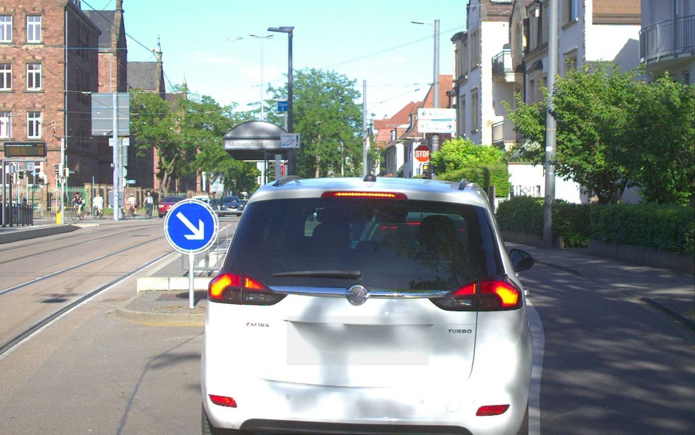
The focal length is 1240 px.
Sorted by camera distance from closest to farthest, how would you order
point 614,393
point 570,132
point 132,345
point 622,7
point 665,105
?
point 614,393 < point 132,345 < point 665,105 < point 570,132 < point 622,7

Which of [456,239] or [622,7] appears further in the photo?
[622,7]

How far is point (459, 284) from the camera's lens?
6.31 meters

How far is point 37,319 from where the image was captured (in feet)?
50.0

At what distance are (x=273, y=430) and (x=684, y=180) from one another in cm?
2961

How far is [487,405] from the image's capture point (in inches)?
245

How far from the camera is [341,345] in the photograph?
6.39 metres

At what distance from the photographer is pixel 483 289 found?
6.31 meters

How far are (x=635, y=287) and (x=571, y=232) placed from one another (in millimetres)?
12740

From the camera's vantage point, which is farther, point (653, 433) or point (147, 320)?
point (147, 320)

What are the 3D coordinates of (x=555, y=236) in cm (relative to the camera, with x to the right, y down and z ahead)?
(586, 64, 3457)

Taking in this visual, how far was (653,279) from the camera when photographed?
910 inches

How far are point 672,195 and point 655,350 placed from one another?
16887 mm

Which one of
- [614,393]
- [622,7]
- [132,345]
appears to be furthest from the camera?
[622,7]

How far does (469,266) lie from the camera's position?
630 centimetres

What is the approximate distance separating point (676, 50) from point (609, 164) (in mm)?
6606

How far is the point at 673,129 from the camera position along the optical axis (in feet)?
90.3

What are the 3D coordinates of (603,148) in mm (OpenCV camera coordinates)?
(7197, -1796, 34545)

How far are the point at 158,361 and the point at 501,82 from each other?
56.9 meters

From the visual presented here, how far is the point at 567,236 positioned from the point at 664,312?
17228mm

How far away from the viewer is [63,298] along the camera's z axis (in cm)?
1811

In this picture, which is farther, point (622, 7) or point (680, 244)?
point (622, 7)

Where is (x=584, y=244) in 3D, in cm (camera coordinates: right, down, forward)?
(660, 86, 3425)
